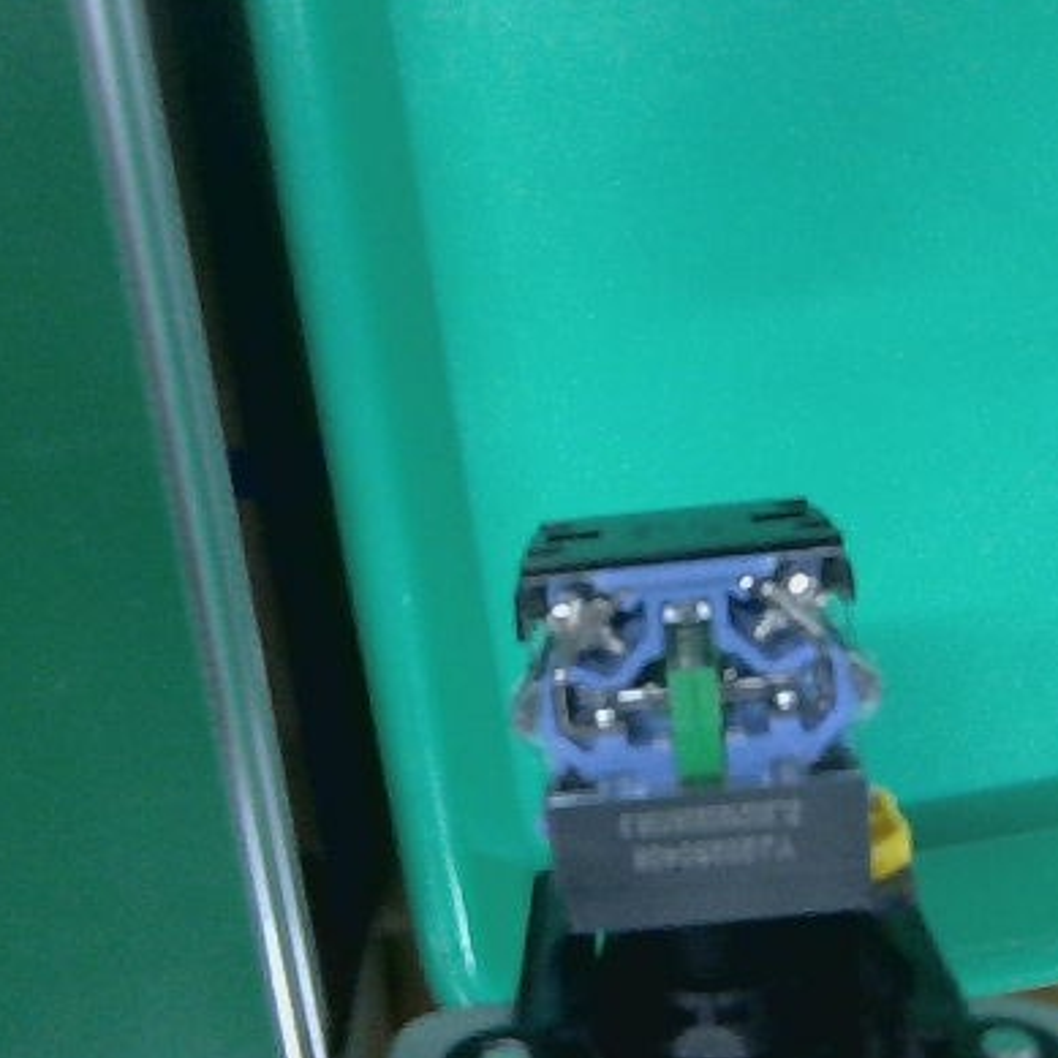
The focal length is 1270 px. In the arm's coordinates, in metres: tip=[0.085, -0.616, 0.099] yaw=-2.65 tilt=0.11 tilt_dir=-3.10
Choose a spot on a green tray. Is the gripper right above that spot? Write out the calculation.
Green tray: pixel (1004, 199)
Going straight down, the gripper lands at: (718, 947)
Gap right in the image ≈ 0.073 m
Gap up in the image ≈ 0.098 m
Image right, in the arm's axes = (cos(yaw), sin(yaw)) = (cos(-2.65), sin(-2.65)) = (-0.882, -0.472)
Image up, in the arm's axes = (-sin(yaw), cos(yaw)) = (0.472, -0.882)
Move = gap right · image right + gap up · image up = 0.073 · (-0.882, -0.472) + 0.098 · (0.472, -0.882) = (-0.018, -0.121) m
Goal = tip + move = (0.085, -0.616) + (-0.018, -0.121) = (0.067, -0.737) m
Distance to move = √((-0.018)² + (-0.121)²) = 0.122 m
Lined up (within 0.02 m)? 0.122 ≥ 0.02, so no
